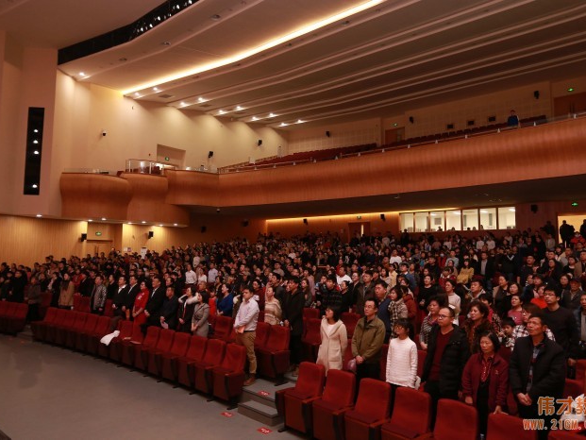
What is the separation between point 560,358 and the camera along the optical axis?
300cm

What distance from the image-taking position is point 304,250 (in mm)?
12660

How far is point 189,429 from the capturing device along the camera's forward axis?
4577 millimetres

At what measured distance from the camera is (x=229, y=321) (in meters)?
6.56

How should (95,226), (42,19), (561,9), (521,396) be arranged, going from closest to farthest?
(521,396) < (561,9) < (42,19) < (95,226)

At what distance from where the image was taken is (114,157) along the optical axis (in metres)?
16.1

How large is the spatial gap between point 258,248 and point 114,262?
4223 mm

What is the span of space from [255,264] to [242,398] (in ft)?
18.5

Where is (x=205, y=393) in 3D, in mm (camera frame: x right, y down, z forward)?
(-1106, 2185, 5680)

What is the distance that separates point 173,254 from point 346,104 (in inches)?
339

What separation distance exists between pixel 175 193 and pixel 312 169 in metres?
5.18

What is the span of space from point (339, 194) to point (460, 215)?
187 inches

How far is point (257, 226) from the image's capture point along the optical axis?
20864mm

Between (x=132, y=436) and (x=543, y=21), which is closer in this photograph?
(x=132, y=436)

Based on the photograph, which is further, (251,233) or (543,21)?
(251,233)

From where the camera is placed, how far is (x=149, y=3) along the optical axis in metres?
11.8

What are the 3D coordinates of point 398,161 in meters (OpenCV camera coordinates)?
(2.92, -1.60, 12.29)

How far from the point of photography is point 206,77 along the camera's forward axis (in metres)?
14.6

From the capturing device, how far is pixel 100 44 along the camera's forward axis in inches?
523

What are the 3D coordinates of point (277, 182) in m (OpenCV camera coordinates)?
(-0.50, -1.25, 14.96)

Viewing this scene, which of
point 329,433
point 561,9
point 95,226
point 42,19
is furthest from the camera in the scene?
point 95,226

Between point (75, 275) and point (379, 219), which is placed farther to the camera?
point (379, 219)

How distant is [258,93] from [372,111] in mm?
4803
